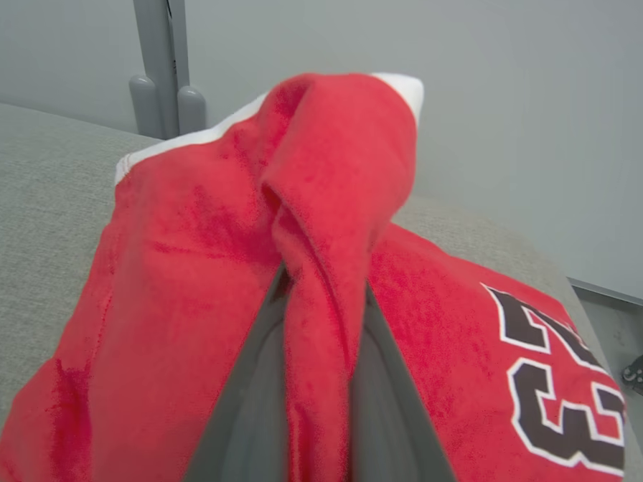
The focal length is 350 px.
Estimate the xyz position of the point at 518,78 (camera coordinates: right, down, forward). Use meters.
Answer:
(0.248, -0.205, 0.429)

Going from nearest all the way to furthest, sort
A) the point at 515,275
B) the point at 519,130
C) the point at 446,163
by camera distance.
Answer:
the point at 515,275
the point at 519,130
the point at 446,163

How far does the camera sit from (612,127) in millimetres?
458

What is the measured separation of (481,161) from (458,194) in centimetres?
7.2

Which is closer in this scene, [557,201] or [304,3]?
[304,3]

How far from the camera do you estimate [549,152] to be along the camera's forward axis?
1.652 ft

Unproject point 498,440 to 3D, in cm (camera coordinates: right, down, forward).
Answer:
(7.4, 8.3, 14.6)

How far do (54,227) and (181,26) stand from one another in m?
0.358

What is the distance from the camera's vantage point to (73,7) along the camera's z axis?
42.2 centimetres

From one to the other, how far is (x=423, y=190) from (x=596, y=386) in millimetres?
446

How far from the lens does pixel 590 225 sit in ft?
1.963

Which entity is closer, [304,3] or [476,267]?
[476,267]

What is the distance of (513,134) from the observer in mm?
490

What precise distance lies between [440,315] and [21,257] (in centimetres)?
21.1

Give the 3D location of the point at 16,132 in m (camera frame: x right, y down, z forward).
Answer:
(-0.209, -0.074, 0.233)

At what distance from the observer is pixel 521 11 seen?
37.1 centimetres

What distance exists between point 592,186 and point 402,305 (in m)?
0.544

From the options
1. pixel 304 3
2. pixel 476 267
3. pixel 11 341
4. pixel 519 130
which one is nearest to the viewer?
pixel 11 341

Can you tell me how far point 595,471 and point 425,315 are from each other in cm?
10.0

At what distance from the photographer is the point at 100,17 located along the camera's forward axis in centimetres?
42.9

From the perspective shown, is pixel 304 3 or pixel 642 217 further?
pixel 642 217

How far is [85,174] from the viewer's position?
220 millimetres

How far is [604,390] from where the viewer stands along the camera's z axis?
0.171 m
